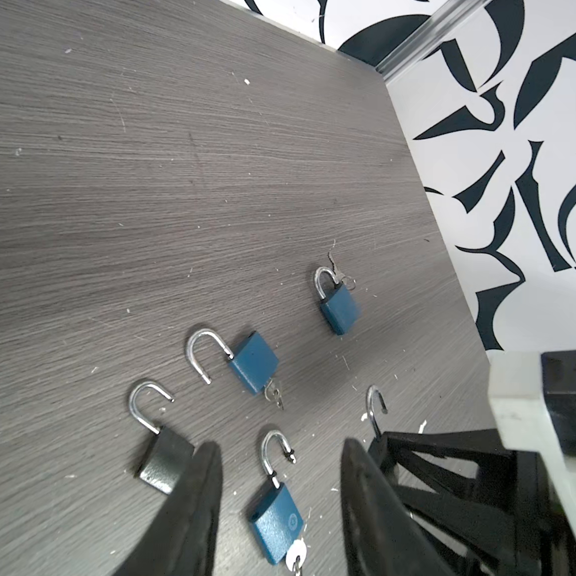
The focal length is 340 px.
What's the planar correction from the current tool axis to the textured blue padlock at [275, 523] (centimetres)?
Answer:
right: 0.1 centimetres, down: 18.9 centimetres
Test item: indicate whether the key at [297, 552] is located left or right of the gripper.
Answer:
right
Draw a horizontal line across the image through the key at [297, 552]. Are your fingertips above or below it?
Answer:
above
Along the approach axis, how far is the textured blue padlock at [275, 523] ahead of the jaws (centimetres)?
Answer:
about 8.6 centimetres
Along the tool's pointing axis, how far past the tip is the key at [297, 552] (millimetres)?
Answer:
about 82 millimetres
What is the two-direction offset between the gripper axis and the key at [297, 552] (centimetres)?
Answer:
right: 1.7 centimetres, down: 21.8 centimetres
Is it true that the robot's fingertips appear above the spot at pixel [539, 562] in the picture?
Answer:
yes
